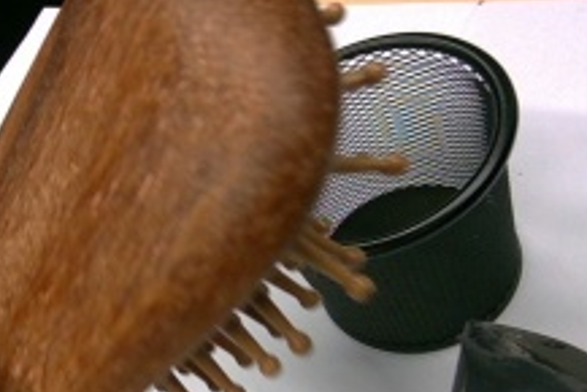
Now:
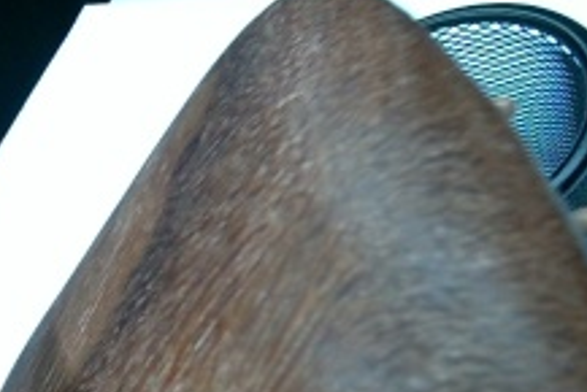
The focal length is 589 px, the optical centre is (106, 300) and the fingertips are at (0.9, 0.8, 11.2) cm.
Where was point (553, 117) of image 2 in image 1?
[468, 135]
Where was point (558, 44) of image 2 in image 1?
[473, 72]
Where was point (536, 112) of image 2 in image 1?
[455, 129]
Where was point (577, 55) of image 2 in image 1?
[488, 83]
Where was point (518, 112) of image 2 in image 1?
[440, 129]
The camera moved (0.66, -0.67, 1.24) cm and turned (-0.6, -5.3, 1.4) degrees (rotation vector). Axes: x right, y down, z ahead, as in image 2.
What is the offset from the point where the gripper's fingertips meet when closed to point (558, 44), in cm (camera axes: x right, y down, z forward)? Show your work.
Same point in image 1: (473, 72)
Lens distortion: small
Without the rotation = (473, 72) rotated by (0.6, 5.3, -1.4) degrees = (549, 39)
Disparity in x = 549 - 558 = -9 px, too small to triangulate
Estimated depth ≈ 16.5 cm
Right of the camera ≈ 12.8 cm
Down from the camera ≈ -7.3 cm
Offset = (right, down, depth) - fingertips = (12.8, -7.3, 16.5) - (0.9, 0.8, 11.2) = (11.9, -8.1, 5.3) cm
If I closed now, would that point be between the fingertips? no
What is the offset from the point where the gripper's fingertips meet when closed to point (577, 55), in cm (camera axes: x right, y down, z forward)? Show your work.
Same point in image 1: (488, 83)
Lens distortion: small
Without the rotation = (488, 83) rotated by (0.6, 5.3, -1.4) degrees = (566, 50)
Disparity in x = 566 - 577 = -11 px
Pixels from centre = 566 - 106 = 460 px
Depth = (focal length * move right - pixels from centre * move ahead) / disparity = (589 * 0.66 - 460 * 1.24) / (-11) = (388.74 - 570.4) / (-11) = -181.66 / (-11) = 16.5 cm
Right of the camera ≈ 13.3 cm
Down from the camera ≈ -7.0 cm
Offset = (right, down, depth) - fingertips = (13.3, -7.0, 16.5) - (0.9, 0.8, 11.2) = (12.4, -7.8, 5.3) cm
If I closed now, would that point be between the fingertips? no
